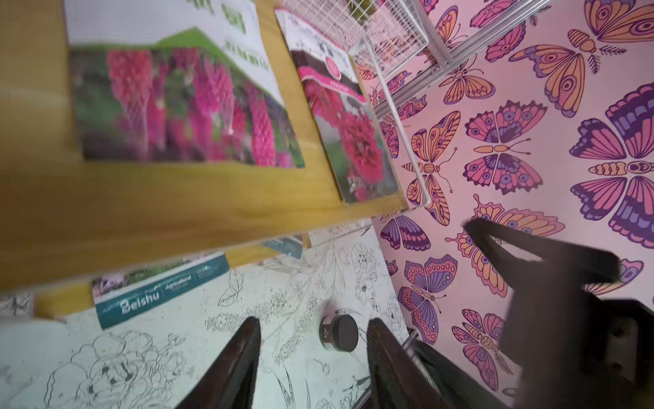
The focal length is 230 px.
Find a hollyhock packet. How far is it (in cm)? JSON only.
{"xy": [351, 132], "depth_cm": 21.5}
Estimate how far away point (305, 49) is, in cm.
20.3
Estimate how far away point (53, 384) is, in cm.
25.5
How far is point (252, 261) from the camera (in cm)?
29.7
